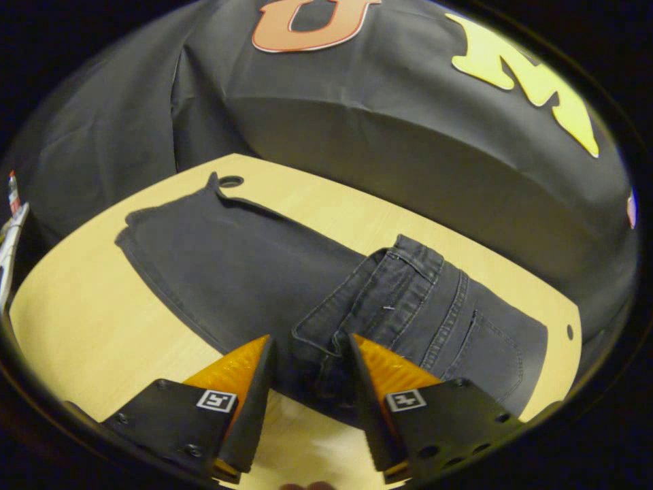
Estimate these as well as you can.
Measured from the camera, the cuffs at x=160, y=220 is 233 millimetres away.
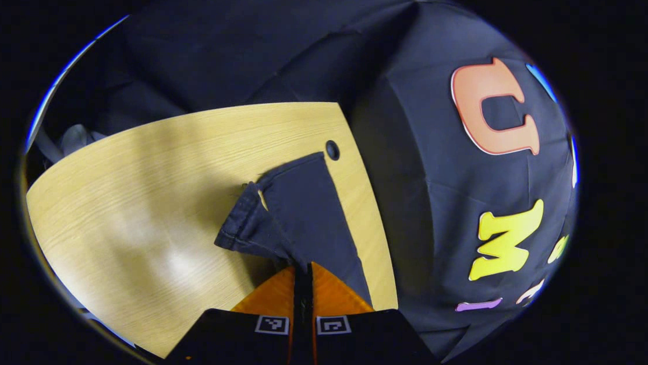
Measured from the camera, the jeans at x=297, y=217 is 304 millimetres away.
